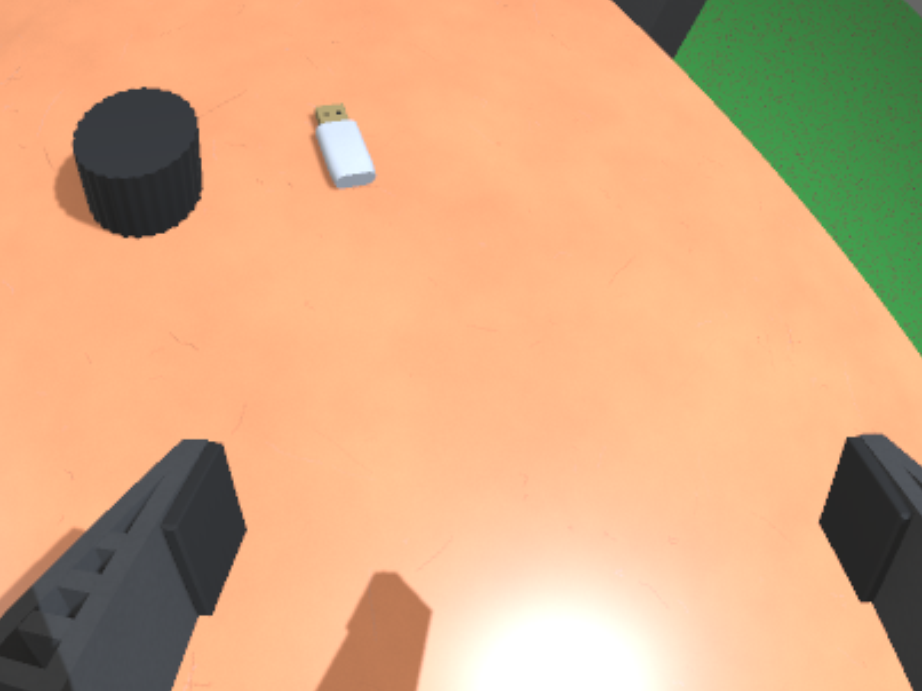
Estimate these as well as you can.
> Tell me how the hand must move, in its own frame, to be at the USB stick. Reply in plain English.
Relative to the gripper's fingertips, the USB stick is positioned 6.5 cm left, 1.5 cm up and 18.1 cm forward.
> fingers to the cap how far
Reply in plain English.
From the fingertips, the distance to the cap comes to 17.5 cm.
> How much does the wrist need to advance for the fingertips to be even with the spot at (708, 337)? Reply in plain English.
The remaining forward travel before the fingers are even with the spot at (708, 337) is 16.0 cm.
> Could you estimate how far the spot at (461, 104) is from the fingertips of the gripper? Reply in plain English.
Distance from the fingertips to the spot at (461, 104): 23.5 cm.
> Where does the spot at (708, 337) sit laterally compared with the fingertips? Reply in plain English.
To be in line with the spot at (708, 337), the fingertips should slide 7.7 cm right.
